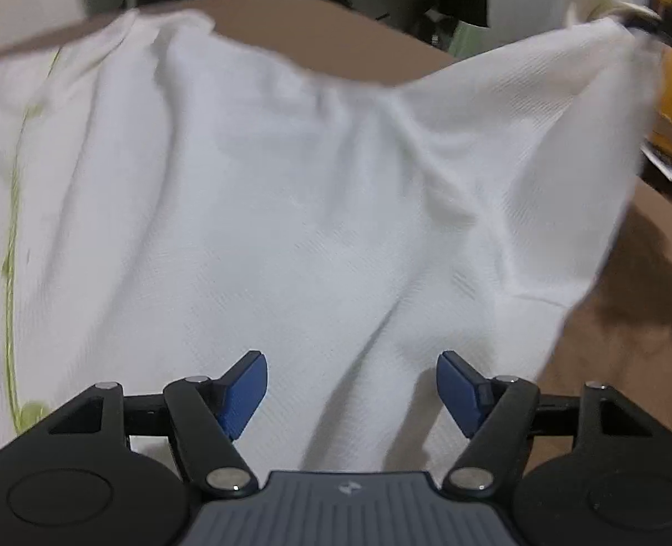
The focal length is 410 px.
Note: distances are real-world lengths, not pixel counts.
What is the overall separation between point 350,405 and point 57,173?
25.5 centimetres

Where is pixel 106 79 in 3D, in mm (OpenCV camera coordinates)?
(-232, -196, 336)

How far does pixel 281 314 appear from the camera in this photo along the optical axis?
0.196 m

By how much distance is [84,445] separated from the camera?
6.4 cm

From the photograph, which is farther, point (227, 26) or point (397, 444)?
point (227, 26)

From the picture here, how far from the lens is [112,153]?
0.865 ft

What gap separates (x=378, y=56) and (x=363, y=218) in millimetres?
326

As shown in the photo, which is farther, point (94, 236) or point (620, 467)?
point (94, 236)

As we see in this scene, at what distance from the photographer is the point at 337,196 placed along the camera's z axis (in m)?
0.254

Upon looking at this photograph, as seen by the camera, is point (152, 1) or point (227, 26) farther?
point (152, 1)

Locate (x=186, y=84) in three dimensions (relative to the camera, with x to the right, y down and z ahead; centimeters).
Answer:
(-13.3, -16.7, 32.2)

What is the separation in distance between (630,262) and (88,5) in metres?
1.098

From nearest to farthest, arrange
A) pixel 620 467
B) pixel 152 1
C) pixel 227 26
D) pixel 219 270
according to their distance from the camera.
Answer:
pixel 620 467 → pixel 219 270 → pixel 227 26 → pixel 152 1

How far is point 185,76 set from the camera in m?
0.328

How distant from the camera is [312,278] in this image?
213 mm

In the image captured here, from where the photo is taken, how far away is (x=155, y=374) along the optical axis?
0.529ft

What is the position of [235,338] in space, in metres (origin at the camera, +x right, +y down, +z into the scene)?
(-0.046, 0.029, 0.181)

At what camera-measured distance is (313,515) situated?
0.181 ft

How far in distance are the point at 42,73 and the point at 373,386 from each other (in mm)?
459

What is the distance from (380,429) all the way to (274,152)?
20.3 cm

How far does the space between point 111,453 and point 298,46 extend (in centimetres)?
49.6

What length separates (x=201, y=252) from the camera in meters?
0.215

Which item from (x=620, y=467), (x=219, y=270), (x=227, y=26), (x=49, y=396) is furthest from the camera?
(x=227, y=26)
